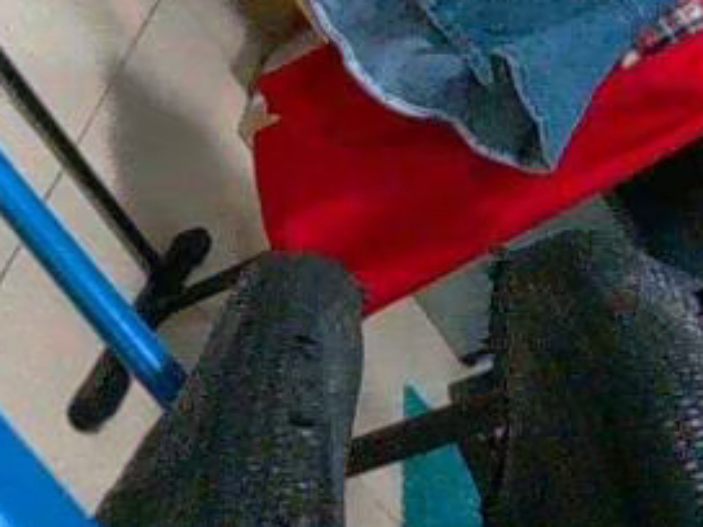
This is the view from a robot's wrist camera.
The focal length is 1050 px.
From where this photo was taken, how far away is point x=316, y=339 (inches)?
That's 3.2 inches.

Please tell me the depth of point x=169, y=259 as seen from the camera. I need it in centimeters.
Looks like 123.9 centimeters.

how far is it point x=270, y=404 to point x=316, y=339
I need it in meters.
My estimate is 0.010 meters.

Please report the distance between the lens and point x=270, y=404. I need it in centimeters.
Roughly 7.3 centimeters.

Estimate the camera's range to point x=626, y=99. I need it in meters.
0.855 meters from the camera.

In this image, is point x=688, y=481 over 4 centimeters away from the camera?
yes

